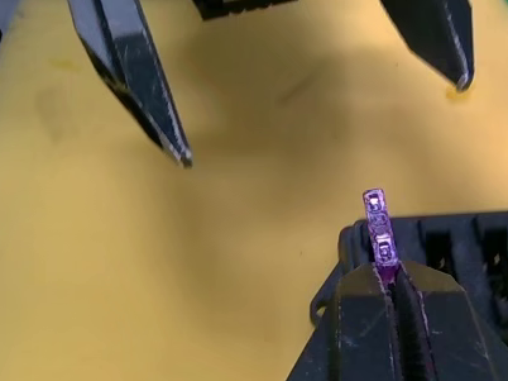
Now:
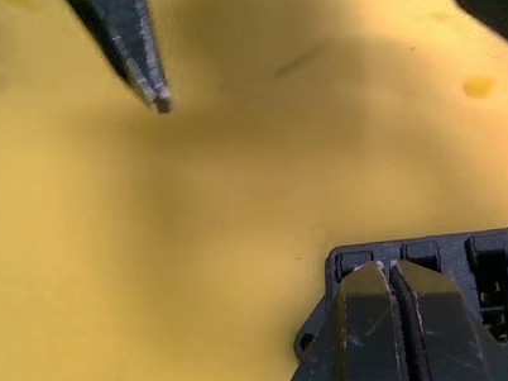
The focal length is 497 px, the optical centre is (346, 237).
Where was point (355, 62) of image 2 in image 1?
[348, 82]
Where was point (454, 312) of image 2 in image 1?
on the gripper
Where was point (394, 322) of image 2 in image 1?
on the gripper
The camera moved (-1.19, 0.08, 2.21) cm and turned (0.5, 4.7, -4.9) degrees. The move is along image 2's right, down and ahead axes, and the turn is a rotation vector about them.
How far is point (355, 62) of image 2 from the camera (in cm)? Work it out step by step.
In image 1: (348, 82)
Lens distortion: small
Corrected for the turn = (348, 82) rotated by (-0.5, -4.7, 4.9) degrees = (320, 85)
Shift in x = 320 - 355 = -35 px
Pixels from centre = 320 - 346 = -26 px
Depth = (focal length * move right - pixels from centre * move ahead) / shift = (497 * (-1.19) - (-26) * 2.21) / (-35) = (-591.43 - (-57.46)) / (-35) = -533.97 / (-35) = 15.3 cm
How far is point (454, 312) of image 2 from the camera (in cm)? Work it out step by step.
In image 1: it moves with the camera, so can't triangulate
Depth by eye ~ 7.4 cm
